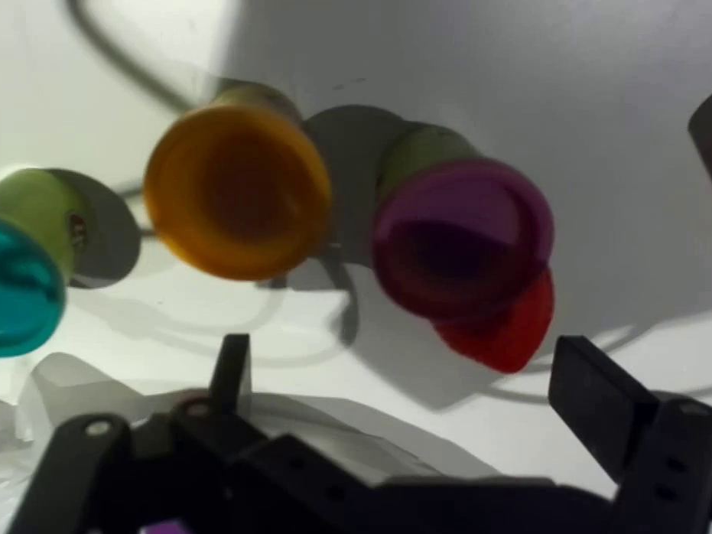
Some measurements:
- Give me the width of the rounded purple container at (x=463, y=223), please. Use centimetres. No need to be exact.
= 5
